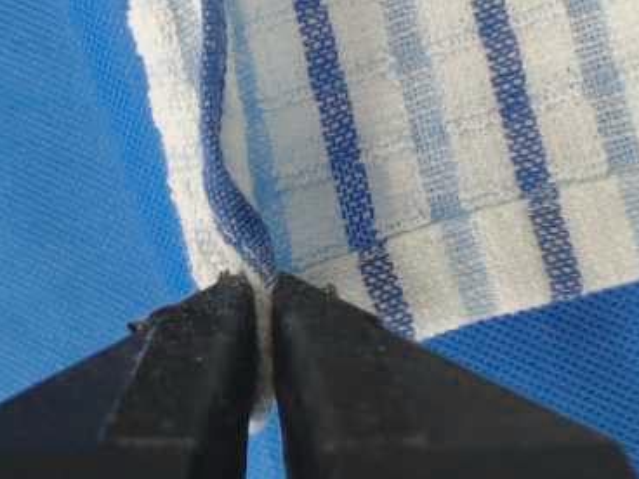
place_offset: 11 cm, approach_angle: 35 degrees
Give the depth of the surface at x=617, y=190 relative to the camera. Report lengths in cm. About 19.0cm from the camera.
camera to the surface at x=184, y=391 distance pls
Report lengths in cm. I'd estimate 9.9cm.
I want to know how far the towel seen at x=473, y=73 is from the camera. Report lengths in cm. Maybe 19.2cm.
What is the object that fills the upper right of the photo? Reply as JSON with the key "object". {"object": "cloth towel"}
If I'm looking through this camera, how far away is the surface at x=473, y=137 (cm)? Its depth is about 19.2cm.
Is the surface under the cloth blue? Yes, the surface under the cloth is blue.
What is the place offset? The place offset is 11 cm.
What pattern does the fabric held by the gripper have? It has dark blue and light blue stripes on a white background.
